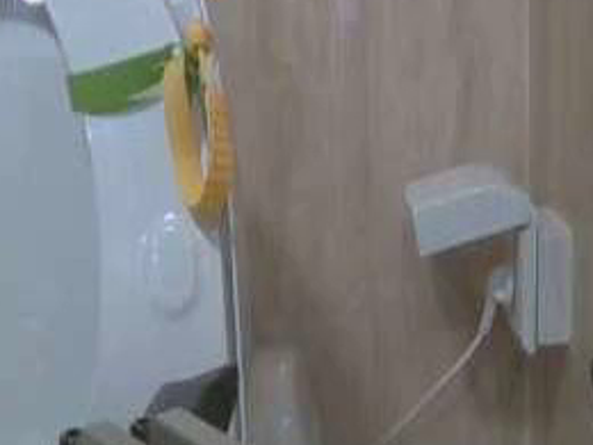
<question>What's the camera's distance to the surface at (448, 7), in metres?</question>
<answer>That's 0.758 m.</answer>
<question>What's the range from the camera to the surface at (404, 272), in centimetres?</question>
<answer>Approximately 78.4 cm.</answer>
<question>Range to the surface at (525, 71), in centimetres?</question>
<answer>About 75.5 cm from the camera.</answer>
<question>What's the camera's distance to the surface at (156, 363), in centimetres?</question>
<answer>I'd say 48.0 cm.</answer>
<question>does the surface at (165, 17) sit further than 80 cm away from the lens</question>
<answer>no</answer>
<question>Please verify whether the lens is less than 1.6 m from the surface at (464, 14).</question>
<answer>yes</answer>
